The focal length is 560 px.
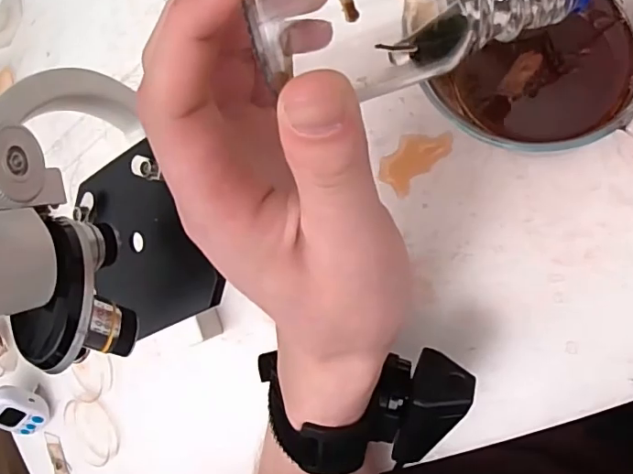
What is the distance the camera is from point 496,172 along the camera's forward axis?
298 millimetres

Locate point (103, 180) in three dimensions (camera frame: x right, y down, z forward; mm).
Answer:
(-126, -30, 306)

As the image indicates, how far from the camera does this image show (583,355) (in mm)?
289

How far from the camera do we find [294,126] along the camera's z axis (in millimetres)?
142

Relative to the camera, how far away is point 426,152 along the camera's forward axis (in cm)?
31.3

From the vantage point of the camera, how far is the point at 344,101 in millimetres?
139

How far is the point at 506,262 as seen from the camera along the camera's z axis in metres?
0.30

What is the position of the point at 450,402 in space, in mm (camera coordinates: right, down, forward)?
(59, 77, 250)

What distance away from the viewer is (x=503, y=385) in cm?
31.1

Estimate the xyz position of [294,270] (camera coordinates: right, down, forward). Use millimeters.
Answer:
(-7, 10, 181)

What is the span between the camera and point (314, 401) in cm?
23.4

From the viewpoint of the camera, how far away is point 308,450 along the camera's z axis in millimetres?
248
